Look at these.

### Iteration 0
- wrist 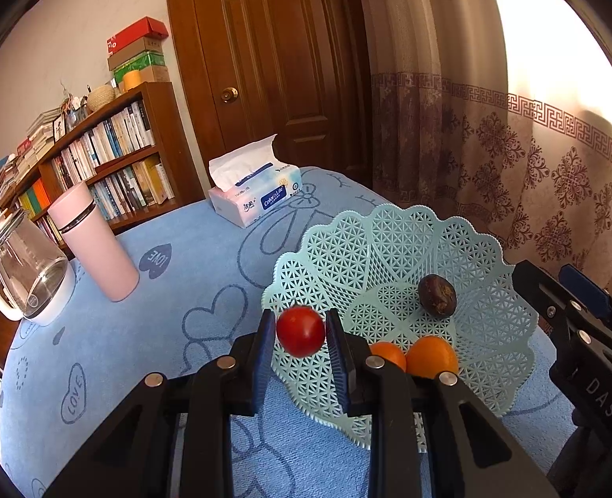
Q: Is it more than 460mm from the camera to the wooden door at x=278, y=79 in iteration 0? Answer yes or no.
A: yes
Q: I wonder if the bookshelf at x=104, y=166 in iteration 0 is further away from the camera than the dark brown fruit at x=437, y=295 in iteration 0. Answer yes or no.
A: yes

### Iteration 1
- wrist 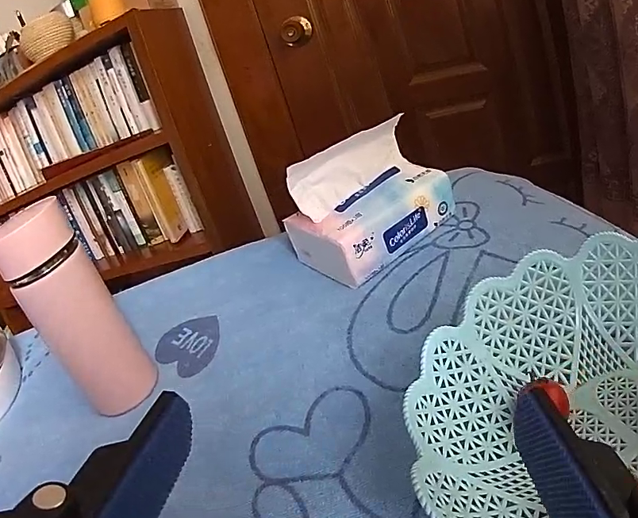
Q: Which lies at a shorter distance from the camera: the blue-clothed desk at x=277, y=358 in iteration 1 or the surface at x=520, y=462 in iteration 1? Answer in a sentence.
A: Depth-wise, of the blue-clothed desk at x=277, y=358 in iteration 1 and the surface at x=520, y=462 in iteration 1, the nearer is the surface at x=520, y=462 in iteration 1.

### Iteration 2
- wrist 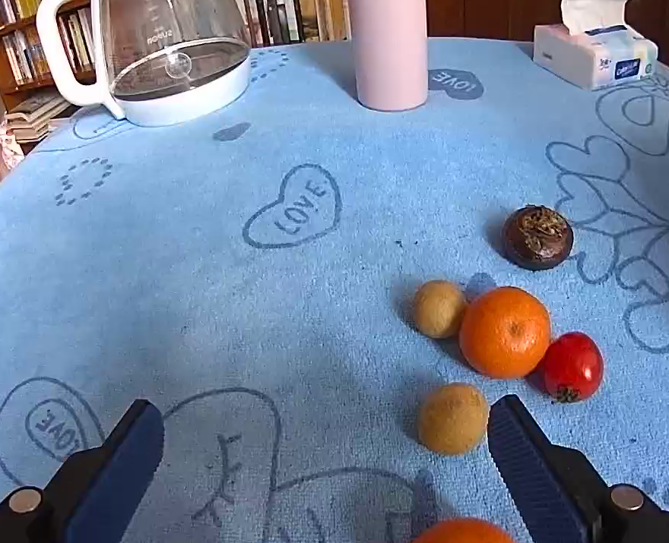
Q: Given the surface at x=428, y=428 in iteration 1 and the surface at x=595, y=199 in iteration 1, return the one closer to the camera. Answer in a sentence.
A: Of the surface at x=428, y=428 in iteration 1 and the surface at x=595, y=199 in iteration 1, the lower depth value goes to the surface at x=428, y=428 in iteration 1.
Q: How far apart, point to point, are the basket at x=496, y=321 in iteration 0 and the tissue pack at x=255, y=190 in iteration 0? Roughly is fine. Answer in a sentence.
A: As the crow flies, the basket at x=496, y=321 in iteration 0 to the tissue pack at x=255, y=190 in iteration 0 is 329mm.
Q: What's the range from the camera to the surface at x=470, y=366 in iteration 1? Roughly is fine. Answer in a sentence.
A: The distance between the lens and the surface at x=470, y=366 in iteration 1 is 234mm.
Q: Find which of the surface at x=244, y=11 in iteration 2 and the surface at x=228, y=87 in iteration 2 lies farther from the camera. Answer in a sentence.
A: Of the two, the surface at x=244, y=11 in iteration 2 and the surface at x=228, y=87 in iteration 2, the farther is the surface at x=244, y=11 in iteration 2.
